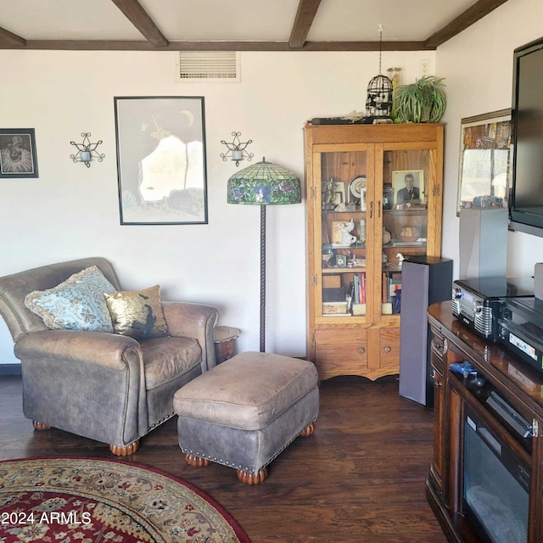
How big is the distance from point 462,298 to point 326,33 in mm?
2279

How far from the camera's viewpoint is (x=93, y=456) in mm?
2932

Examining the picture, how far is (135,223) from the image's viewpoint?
4078 millimetres

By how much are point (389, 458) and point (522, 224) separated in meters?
1.34

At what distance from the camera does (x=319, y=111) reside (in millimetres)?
3994

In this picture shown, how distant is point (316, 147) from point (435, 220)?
0.91 meters

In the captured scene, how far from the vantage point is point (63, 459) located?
2881 mm

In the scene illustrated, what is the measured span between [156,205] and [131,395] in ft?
5.24

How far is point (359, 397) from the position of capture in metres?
3.68

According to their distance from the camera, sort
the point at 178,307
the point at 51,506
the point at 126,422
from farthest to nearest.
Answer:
1. the point at 178,307
2. the point at 126,422
3. the point at 51,506

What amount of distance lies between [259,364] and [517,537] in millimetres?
1608

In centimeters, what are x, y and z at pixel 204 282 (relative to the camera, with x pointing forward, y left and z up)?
(418, 49, -8)

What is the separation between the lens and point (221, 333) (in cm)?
387

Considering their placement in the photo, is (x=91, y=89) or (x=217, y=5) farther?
(x=91, y=89)

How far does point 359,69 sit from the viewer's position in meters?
3.97

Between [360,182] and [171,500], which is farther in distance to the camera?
[360,182]

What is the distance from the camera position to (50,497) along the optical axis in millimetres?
2525

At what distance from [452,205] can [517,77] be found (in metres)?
1.46

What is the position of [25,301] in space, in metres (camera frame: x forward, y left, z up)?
(3.17, 1.37, -0.17)

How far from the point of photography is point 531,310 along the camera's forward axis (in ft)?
5.77

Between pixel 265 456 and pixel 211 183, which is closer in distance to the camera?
pixel 265 456

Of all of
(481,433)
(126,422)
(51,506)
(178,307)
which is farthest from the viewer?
(178,307)

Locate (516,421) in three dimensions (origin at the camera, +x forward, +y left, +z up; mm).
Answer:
(1592, -683, -418)
